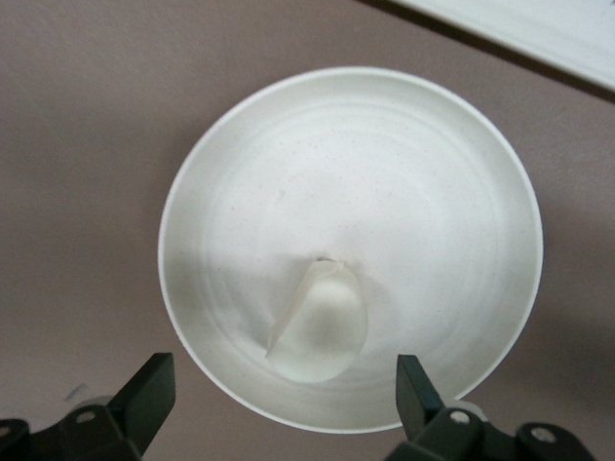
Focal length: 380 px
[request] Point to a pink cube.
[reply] Not in view.
[request] How far off is the pale half-moon bun from whoever took this picture?
[reply] ~21.0 cm.
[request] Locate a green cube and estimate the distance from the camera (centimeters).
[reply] Not in this picture.
[request] the depth at the spot at (562,61)?
[reply] ~19.2 cm.
